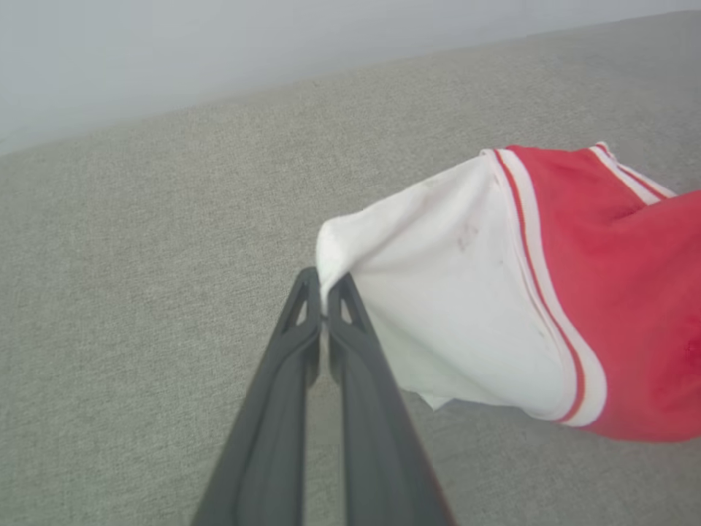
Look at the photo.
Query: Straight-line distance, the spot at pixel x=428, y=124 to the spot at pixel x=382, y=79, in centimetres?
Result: 8.3 centimetres
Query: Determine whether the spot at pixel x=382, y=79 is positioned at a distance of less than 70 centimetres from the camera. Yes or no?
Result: yes
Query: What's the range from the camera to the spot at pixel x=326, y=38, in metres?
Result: 0.484 metres
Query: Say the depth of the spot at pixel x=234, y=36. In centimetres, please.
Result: 44.7 centimetres
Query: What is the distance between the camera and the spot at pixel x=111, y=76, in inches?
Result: 17.3 inches
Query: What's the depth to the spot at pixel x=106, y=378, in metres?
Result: 0.193 metres
